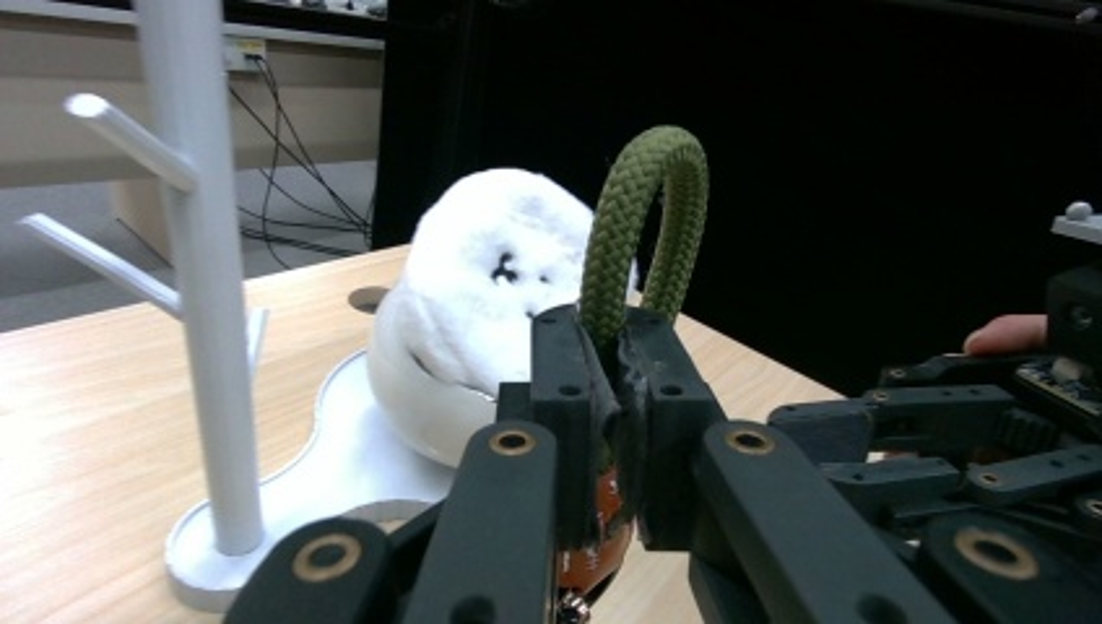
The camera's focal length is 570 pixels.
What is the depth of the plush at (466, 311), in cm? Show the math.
Physical span ~ 16.2 cm
Endpoints: (396, 425), (548, 180)
Span in the image = sqrt((548 - 396)**2 + (425 - 180)**2) = 288 px
Depth = focal length * physical span / span in the image = 570 * 16.2 / 288 = 32.1 cm
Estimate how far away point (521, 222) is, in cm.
31.8
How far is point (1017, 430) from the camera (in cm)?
18.1
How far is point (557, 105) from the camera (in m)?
1.231
